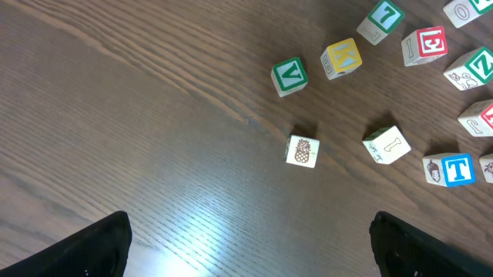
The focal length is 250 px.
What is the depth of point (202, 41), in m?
0.300
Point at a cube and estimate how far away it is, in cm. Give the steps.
Location: (387, 146)
Endpoints: (371, 155), (401, 135)
Size in pixels = sqrt((401 - 371)^2 + (155 - 135)^2) = 36 px
Physical size: about 3.6 cm
Depth = focal length * physical size / size in pixels = 250 * 3.6 / 36 = 25.0 cm
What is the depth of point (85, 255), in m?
0.071
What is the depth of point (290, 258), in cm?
28.9
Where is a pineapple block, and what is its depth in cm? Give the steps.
Location: (302, 148)
Endpoints: (287, 148), (316, 154)
Size in pixels = sqrt((316 - 287)^2 + (154 - 148)^2) = 30 px
Physical size: about 3.1 cm
Depth = focal length * physical size / size in pixels = 250 * 3.1 / 30 = 25.8 cm
